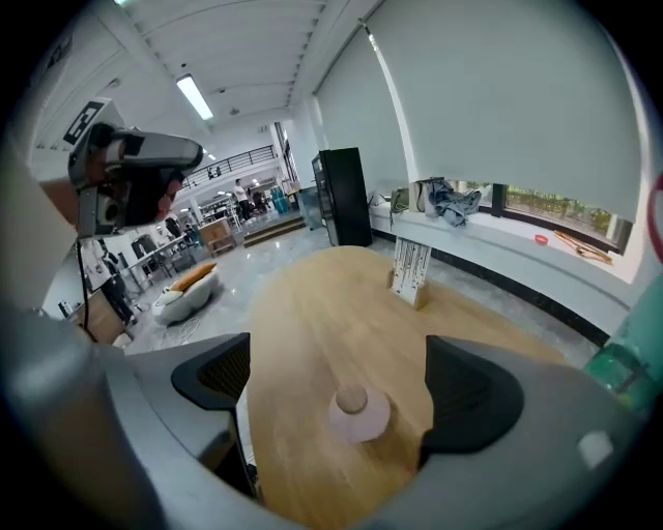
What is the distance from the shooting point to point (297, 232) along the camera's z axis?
3.225 m

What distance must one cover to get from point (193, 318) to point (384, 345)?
191.5 cm

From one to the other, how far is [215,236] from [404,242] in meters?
4.053

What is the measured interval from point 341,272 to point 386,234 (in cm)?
145.1

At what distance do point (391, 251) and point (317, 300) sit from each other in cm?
133.4

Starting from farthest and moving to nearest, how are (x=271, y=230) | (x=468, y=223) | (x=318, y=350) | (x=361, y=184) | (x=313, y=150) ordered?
(x=271, y=230) → (x=313, y=150) → (x=361, y=184) → (x=468, y=223) → (x=318, y=350)

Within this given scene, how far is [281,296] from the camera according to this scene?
0.472m

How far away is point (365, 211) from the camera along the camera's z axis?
160.8 cm

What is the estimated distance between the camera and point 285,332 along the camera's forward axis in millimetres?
333

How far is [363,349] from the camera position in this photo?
257 millimetres

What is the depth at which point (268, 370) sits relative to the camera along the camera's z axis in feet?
0.820

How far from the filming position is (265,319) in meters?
0.388

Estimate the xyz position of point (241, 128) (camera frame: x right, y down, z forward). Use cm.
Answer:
(-215.7, -310.3, 266.7)

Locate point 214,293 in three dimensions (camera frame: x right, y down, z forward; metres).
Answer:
(-1.479, 0.414, 1.636)

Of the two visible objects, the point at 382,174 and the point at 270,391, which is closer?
the point at 270,391

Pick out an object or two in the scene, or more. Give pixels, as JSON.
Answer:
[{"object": "container", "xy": [358, 411]}]

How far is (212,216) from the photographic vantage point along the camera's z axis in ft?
14.618

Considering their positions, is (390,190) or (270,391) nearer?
(270,391)
